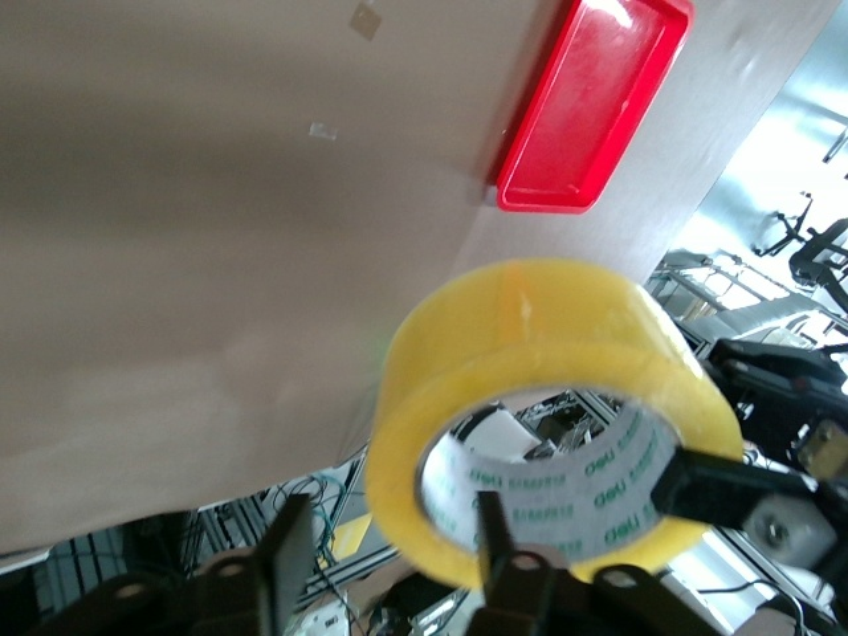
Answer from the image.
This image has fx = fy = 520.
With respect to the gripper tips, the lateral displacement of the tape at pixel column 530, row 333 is 4.9 cm right.
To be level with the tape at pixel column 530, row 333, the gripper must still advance 3.6 cm.
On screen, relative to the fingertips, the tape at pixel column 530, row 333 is higher.
